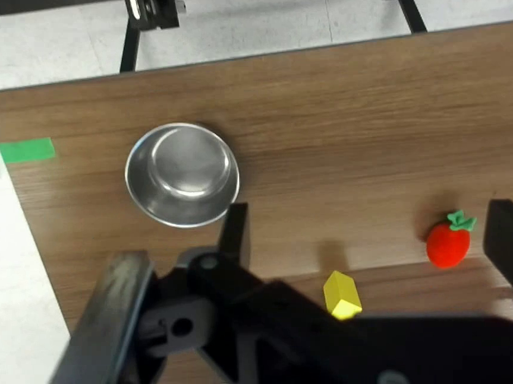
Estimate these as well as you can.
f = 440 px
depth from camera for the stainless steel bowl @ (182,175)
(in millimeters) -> 511 millimeters
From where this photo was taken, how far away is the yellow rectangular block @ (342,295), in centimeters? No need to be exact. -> 52 centimeters
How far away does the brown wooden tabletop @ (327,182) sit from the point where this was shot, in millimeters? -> 525 millimeters
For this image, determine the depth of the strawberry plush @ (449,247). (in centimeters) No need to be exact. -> 52 centimeters
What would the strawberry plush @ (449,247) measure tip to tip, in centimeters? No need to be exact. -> 7 centimeters
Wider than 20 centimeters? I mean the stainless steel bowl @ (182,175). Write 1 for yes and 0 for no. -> 0
